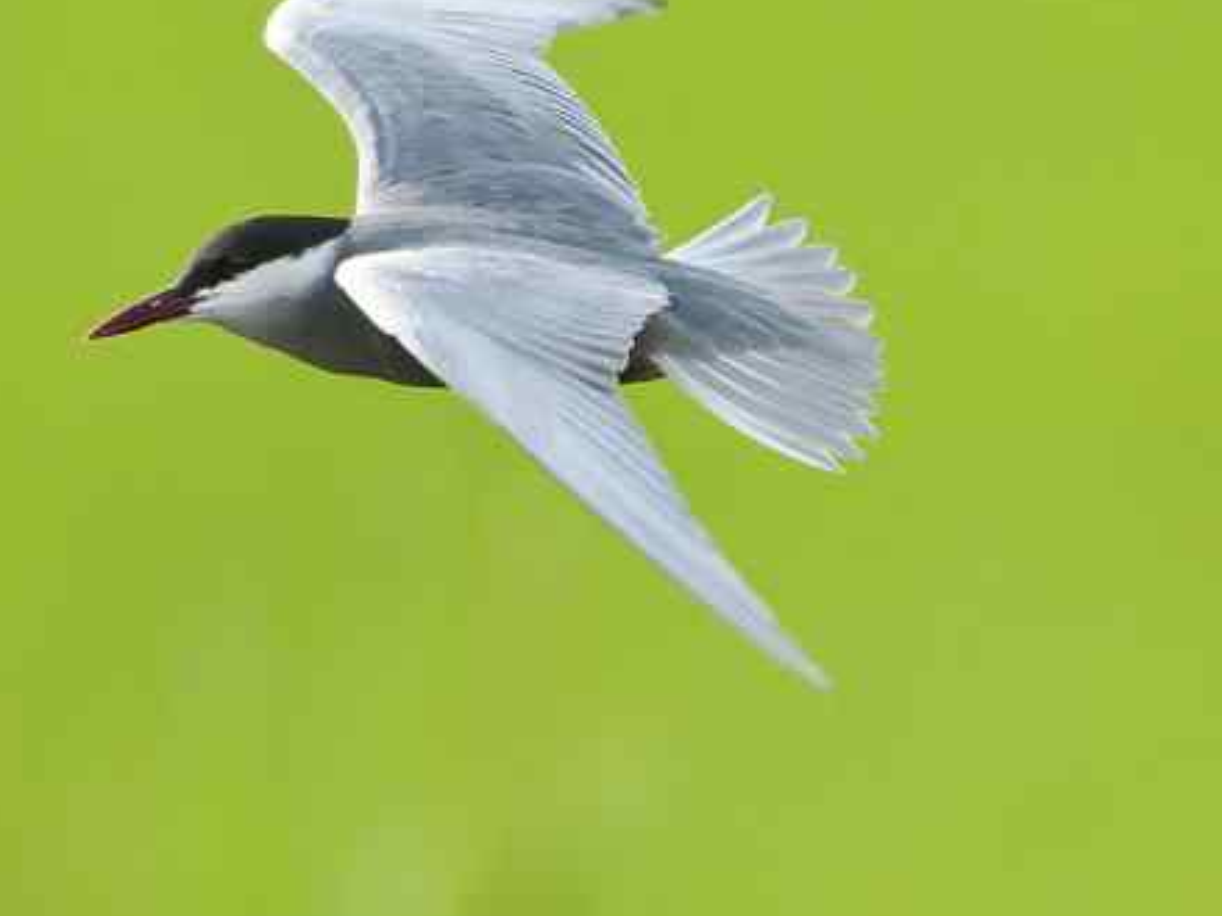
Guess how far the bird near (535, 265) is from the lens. around 138.0 centimetres
